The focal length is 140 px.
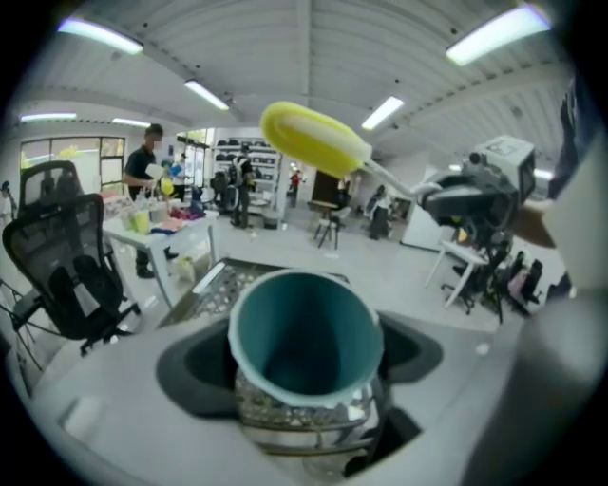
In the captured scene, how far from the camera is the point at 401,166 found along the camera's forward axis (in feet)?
11.582

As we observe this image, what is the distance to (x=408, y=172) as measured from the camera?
3298mm

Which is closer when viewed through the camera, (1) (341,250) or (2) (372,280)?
(2) (372,280)

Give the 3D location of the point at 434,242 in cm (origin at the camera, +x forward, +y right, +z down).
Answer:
(342.7, 383.4, -2.8)

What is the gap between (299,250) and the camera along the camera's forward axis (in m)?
2.323

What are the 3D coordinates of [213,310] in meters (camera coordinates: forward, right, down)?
(0.385, -0.296, 0.216)

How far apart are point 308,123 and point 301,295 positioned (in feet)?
0.409

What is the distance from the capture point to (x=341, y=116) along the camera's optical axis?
246.6cm

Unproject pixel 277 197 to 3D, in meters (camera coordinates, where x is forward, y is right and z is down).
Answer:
(3.915, -0.800, -1.298)

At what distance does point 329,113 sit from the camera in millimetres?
2447

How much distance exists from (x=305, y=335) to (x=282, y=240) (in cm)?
248.1

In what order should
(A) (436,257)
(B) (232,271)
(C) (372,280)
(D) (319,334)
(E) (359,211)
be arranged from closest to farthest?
(D) (319,334) < (B) (232,271) < (C) (372,280) < (A) (436,257) < (E) (359,211)

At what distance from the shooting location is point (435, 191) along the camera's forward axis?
131 millimetres

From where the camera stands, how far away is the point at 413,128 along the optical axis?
2017mm

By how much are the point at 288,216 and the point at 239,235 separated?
6.191 ft

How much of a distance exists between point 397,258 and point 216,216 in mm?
3128

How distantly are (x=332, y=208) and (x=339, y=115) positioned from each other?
6.937 ft

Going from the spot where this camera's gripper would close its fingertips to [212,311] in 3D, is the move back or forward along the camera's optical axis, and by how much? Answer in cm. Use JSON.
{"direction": "forward", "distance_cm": 27.0}

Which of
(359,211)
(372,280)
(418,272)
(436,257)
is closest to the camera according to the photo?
(372,280)

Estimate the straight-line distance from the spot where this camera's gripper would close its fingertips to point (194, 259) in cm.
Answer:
162.9

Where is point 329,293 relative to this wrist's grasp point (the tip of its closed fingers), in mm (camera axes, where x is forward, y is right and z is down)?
(-13, 8, -18)

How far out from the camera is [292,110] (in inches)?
3.12

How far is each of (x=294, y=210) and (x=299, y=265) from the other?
9.814 feet

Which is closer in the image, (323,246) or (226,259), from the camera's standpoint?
(226,259)

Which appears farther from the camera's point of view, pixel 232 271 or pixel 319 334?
pixel 232 271

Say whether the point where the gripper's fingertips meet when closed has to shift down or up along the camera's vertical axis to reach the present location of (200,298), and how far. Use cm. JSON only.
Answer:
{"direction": "down", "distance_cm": 13.6}

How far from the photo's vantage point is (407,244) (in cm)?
348.2
